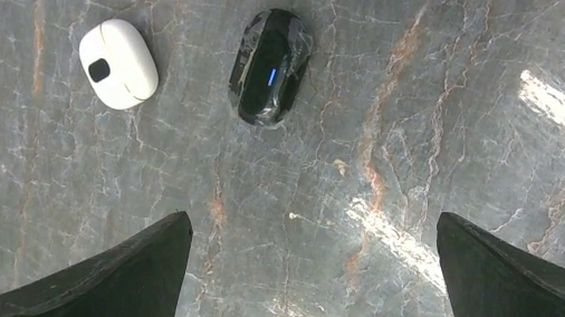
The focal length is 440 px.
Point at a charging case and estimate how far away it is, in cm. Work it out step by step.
Pixel: (117, 61)
Opposite edges: (98, 24), (138, 103)
Apparent size = √((138 − 98)² + (103 − 24)²) = 89 px
Real size ≈ 5.3 cm
Depth = focal length × real size ÷ apparent size = 440 × 5.3 ÷ 89 = 26.2 cm
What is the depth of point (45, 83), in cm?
32.0
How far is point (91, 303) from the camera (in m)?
0.083
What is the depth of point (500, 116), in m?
0.230
